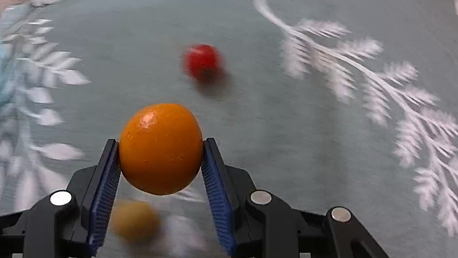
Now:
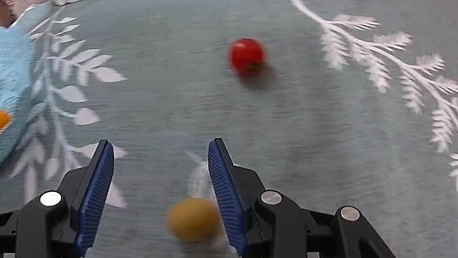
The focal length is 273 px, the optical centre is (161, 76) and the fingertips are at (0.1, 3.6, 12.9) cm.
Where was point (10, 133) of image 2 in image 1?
out of view
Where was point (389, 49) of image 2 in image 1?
[356, 57]
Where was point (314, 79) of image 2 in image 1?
[270, 87]
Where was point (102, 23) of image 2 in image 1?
[74, 25]
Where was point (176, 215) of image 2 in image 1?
[115, 215]
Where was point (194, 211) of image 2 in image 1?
[136, 213]
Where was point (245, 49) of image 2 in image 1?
[200, 55]
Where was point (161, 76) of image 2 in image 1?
[121, 79]
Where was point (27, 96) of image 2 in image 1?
out of view
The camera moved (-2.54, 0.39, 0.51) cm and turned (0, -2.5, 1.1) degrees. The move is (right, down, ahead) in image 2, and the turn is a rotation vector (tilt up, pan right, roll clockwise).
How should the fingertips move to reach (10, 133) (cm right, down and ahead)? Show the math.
In image 1: out of view, so can't triangulate
Depth ≈ 20.6 cm
Right of the camera ≈ -12.9 cm
Down from the camera ≈ 4.9 cm
Offset = (right, down, depth) − fingertips = (-12.9, 4.9, 20.6) − (0.1, 3.6, 12.9) = (-13.0, 1.3, 7.7) cm
Would the fingertips close on that exact spot? no
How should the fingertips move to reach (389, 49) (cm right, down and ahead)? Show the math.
In image 1: (356, 57)
Lens distortion: too large to triangulate
Depth ≈ 16.8 cm
Right of the camera ≈ 19.1 cm
Down from the camera ≈ -2.2 cm
Offset = (right, down, depth) − fingertips = (19.1, -2.2, 16.8) − (0.1, 3.6, 12.9) = (19.0, -5.8, 3.9) cm
Would the fingertips close on that exact spot? no
